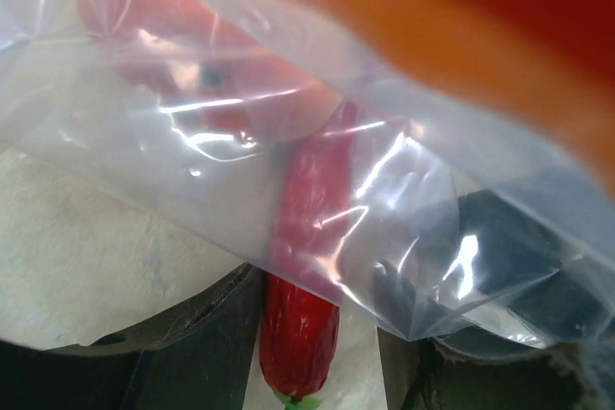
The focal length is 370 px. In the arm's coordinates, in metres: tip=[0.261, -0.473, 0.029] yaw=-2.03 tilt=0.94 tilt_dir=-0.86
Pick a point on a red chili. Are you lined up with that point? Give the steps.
Red chili: pixel (301, 319)
Going straight down, the gripper lands at: (314, 267)
Gap right in the image ≈ -0.013 m
Gap up in the image ≈ -0.016 m
Image right, in the arm's axes = (cos(yaw), sin(yaw)) = (cos(-2.03), sin(-2.03)) = (-0.443, -0.896)
Image up, in the arm's axes = (-sin(yaw), cos(yaw)) = (0.896, -0.443)
Move = gap right × image right + gap up × image up = -0.013 × (-0.443, -0.896) + (-0.016) × (0.896, -0.443) = (-0.009, 0.019) m
Goal = tip + move = (0.261, -0.473) + (-0.009, 0.019) = (0.252, -0.454) m
Length of the move = √((-0.009)² + 0.019²) = 0.021 m
Lined up (within 0.02 m)? 0.021 ≥ 0.02, so no
